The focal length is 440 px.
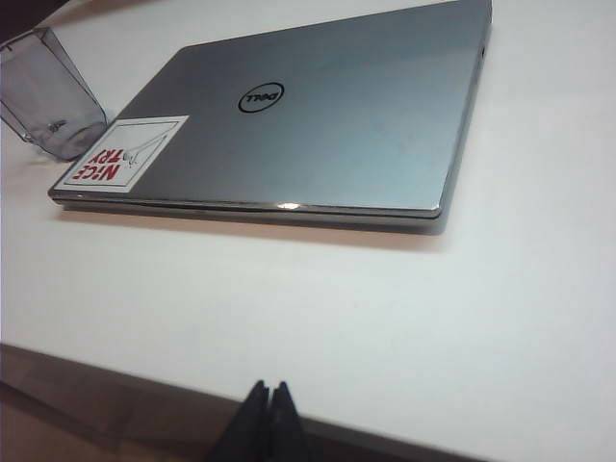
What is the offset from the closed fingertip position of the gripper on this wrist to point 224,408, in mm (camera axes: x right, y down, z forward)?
(-35, 52, 122)

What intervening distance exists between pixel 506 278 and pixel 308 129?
16.5 centimetres

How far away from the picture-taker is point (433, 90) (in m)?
0.29

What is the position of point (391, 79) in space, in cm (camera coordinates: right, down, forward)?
(5.5, -10.7, 31.3)

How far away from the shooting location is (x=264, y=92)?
1.179ft

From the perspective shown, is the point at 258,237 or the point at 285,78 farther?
the point at 285,78

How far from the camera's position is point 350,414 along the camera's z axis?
0.612ft

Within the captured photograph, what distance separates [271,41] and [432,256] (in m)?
0.29

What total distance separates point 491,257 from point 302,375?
0.11 meters

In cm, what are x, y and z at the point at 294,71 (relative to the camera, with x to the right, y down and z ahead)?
(-1.6, -13.2, 36.7)

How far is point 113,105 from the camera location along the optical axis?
1.633 feet

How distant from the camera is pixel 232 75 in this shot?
39.9cm

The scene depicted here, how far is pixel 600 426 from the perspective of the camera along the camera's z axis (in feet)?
0.51

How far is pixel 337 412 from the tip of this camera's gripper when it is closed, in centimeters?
10.4

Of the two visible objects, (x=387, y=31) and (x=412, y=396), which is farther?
(x=387, y=31)

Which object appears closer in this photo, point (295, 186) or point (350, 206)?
point (350, 206)

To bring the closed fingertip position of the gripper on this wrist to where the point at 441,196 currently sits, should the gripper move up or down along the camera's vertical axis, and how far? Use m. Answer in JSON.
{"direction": "up", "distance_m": 0.054}

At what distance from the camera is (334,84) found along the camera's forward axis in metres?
0.33

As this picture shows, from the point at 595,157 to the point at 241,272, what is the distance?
0.676 ft

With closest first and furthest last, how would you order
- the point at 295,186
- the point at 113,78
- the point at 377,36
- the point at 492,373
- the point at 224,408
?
the point at 492,373, the point at 224,408, the point at 295,186, the point at 377,36, the point at 113,78

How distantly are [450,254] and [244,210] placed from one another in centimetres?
12.8

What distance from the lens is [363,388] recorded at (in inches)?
7.57

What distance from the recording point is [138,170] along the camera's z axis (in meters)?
0.34

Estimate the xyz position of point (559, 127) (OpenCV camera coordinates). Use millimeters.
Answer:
(144, -60, 257)

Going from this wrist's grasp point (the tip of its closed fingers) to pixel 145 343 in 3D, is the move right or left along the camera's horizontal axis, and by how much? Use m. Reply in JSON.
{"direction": "left", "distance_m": 0.086}

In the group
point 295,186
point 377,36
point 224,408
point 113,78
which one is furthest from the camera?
point 113,78

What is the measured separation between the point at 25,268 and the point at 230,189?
7.25 inches
